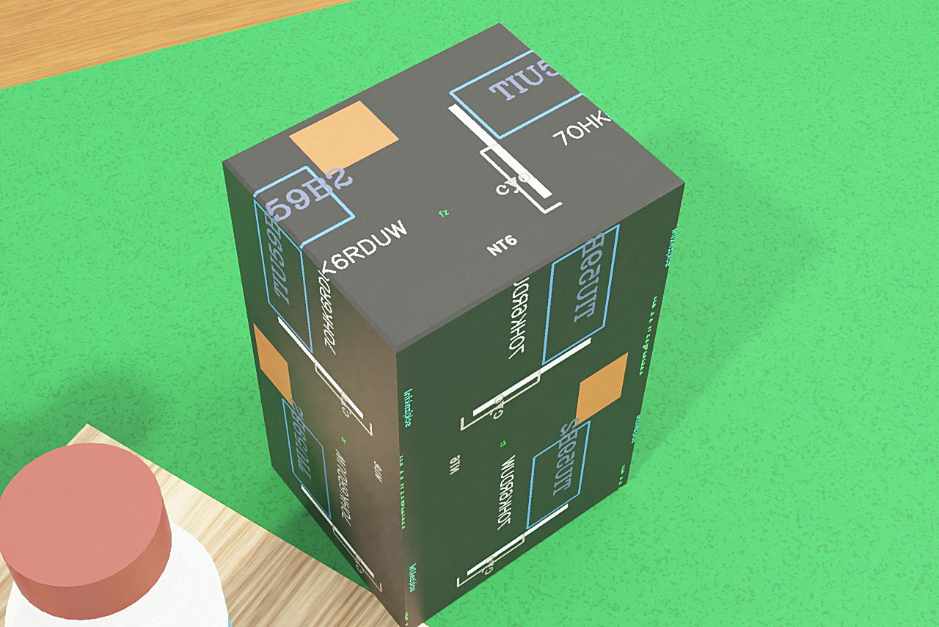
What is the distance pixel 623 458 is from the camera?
0.400 m

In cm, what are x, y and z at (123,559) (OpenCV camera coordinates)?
(-6.1, 4.4, 26.0)

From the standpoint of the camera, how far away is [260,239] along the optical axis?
32.3 cm

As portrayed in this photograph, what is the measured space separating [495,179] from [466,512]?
3.48 inches

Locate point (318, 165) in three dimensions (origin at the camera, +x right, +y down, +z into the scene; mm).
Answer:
(-33, -32, 317)

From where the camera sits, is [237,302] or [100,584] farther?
[237,302]

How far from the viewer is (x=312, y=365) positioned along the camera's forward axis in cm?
33.6

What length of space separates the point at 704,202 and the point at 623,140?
16.5 centimetres

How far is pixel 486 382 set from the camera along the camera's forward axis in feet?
1.046

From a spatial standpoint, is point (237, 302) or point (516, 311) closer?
point (516, 311)

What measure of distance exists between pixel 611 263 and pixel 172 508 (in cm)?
15.7

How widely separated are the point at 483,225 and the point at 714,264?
0.577 ft

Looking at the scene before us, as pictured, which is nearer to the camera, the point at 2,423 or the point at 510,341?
the point at 510,341

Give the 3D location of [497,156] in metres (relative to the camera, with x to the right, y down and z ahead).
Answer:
(0.006, -0.034, 0.319)

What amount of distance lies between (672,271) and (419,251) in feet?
0.584

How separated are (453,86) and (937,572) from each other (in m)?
0.191

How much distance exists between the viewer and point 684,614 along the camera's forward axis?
0.390 metres

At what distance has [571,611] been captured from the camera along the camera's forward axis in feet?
1.280

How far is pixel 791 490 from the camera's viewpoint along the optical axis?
415 mm

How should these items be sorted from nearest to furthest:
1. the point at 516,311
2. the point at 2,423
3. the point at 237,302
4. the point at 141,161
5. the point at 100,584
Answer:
the point at 100,584 < the point at 516,311 < the point at 2,423 < the point at 237,302 < the point at 141,161

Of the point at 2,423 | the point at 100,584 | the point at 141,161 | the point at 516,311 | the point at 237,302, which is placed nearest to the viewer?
the point at 100,584

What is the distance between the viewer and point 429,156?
31.9 centimetres

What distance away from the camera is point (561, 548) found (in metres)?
0.402
